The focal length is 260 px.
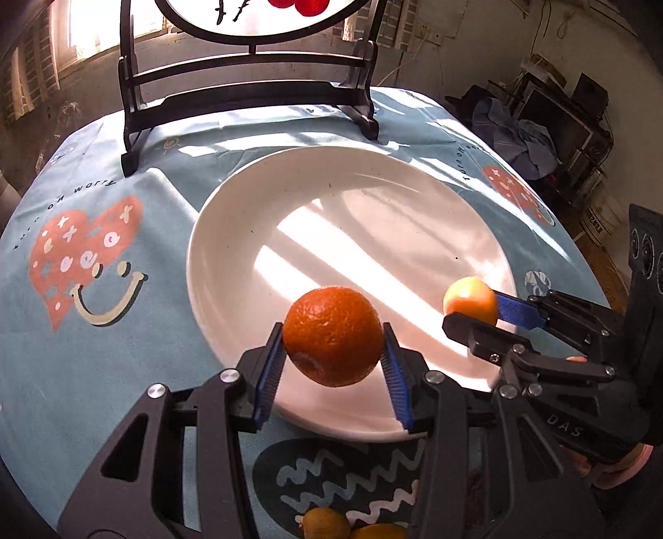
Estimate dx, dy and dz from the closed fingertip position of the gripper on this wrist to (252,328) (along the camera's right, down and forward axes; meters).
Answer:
(-0.048, 0.005, 0.014)

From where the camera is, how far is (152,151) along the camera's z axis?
24.6 centimetres

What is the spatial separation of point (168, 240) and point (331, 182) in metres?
0.161

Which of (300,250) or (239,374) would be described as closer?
(239,374)

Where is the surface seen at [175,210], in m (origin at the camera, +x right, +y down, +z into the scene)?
(-0.141, -0.047, 0.195)

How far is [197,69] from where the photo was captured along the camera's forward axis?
21.9 centimetres

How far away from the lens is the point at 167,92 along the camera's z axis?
59.5 centimetres

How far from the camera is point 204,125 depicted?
11.51 inches

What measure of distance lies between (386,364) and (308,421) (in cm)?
4.4

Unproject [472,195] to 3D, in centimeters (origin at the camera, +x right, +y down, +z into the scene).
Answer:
(17.8, -8.5, 27.9)

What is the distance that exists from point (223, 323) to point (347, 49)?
41.48 inches

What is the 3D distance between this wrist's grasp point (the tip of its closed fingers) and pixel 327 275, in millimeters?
59

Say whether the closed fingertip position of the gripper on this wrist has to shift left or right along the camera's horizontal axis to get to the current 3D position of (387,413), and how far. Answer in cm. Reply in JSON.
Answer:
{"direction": "right", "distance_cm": 3.2}

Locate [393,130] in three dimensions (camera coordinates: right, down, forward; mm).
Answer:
(98, -214, 363)

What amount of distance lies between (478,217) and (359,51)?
306mm

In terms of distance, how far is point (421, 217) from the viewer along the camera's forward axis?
24.3 cm

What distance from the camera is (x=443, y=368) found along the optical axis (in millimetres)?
152

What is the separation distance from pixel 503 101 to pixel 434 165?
123.2cm

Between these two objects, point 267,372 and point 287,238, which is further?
point 287,238

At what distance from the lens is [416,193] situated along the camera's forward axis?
251 mm

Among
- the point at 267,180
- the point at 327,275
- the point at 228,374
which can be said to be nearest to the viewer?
the point at 228,374

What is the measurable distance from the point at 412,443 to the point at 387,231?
17.2 cm

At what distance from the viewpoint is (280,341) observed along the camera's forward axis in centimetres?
10.4

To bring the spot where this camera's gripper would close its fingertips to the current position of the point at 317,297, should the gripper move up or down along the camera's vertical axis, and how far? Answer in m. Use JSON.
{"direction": "up", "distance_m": 0.020}

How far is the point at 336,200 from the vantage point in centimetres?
23.4

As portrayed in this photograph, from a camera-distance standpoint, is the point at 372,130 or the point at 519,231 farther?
the point at 372,130

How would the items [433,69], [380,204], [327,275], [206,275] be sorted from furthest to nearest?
[433,69], [380,204], [327,275], [206,275]
